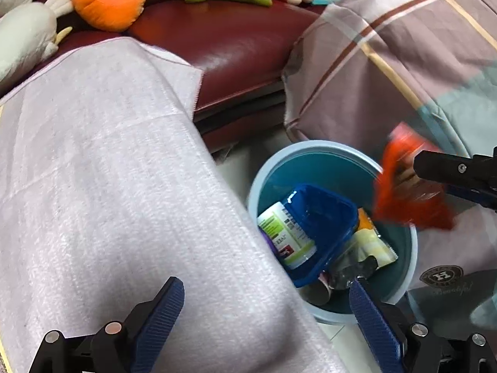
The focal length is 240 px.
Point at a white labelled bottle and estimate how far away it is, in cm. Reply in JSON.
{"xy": [285, 234], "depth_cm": 31.6}
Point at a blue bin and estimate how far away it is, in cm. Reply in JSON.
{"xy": [410, 246], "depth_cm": 27.4}
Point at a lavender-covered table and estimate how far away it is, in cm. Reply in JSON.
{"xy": [99, 200], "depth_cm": 14.9}
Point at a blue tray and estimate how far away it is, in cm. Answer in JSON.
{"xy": [322, 231], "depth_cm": 37.4}
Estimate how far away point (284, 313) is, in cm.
15.1
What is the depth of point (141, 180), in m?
0.162
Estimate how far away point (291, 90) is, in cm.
42.3
